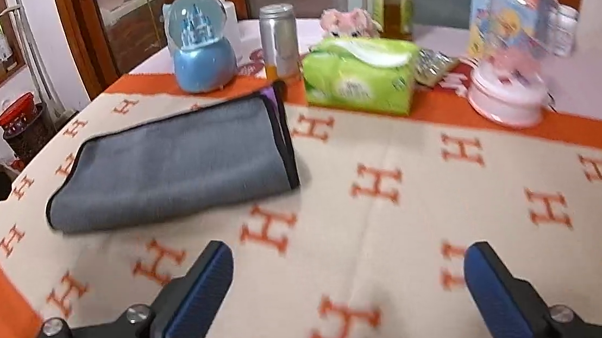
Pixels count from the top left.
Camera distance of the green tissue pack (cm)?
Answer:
38.6 centimeters.
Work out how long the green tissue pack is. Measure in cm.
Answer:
13.7 centimeters.
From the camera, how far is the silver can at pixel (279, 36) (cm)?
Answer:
43.5 centimeters.
